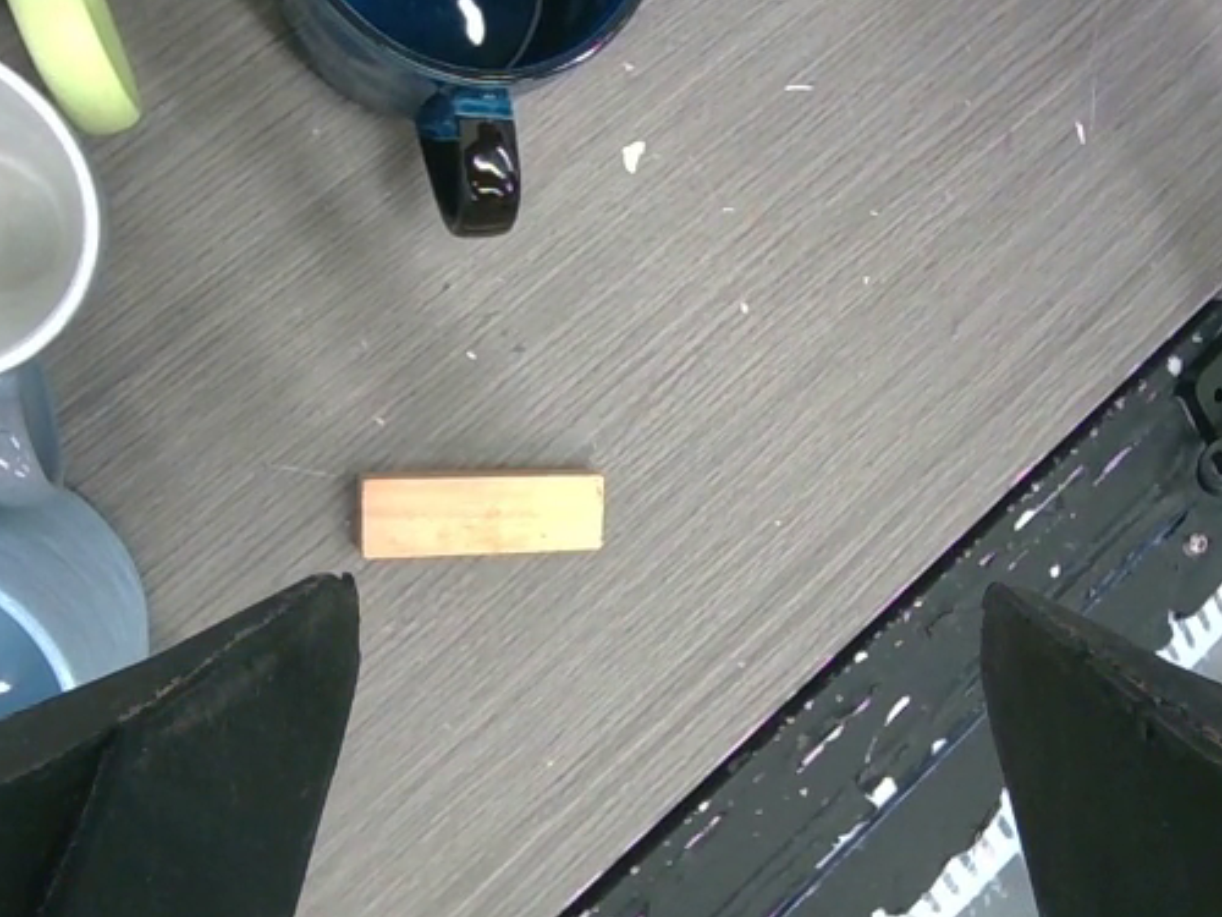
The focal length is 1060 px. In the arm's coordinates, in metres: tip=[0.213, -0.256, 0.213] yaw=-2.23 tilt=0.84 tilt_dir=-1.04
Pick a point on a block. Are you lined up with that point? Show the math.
Block: pixel (428, 512)
Going straight down, the gripper lands at: (428, 463)
Gap right in the image ≈ -0.002 m
Gap up in the image ≈ -0.013 m
Image right, in the arm's axes = (cos(yaw), sin(yaw)) = (cos(-2.23), sin(-2.23)) = (-0.612, -0.790)
Image up, in the arm's axes = (-sin(yaw), cos(yaw)) = (0.790, -0.612)
Move = gap right × image right + gap up × image up = -0.002 × (-0.612, -0.790) + (-0.013) × (0.790, -0.612) = (-0.009, 0.010) m
New position = tip + move = (0.213, -0.256) + (-0.009, 0.010) = (0.204, -0.246) m
Distance to move = √((-0.009)² + 0.010²) = 0.013 m
Lined up (within 0.02 m)? 0.013 < 0.02, so yes
